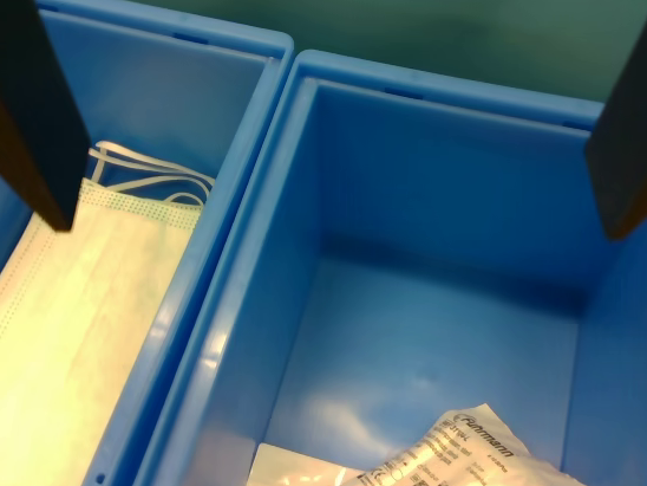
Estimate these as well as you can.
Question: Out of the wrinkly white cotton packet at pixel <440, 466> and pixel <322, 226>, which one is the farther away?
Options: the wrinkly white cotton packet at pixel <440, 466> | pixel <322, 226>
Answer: pixel <322, 226>

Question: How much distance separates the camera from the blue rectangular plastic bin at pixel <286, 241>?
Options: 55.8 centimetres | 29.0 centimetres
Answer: 29.0 centimetres

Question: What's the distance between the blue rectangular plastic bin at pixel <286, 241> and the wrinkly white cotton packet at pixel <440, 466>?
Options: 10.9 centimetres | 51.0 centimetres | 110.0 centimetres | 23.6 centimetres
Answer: 10.9 centimetres

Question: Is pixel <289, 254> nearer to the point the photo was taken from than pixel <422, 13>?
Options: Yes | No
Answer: Yes

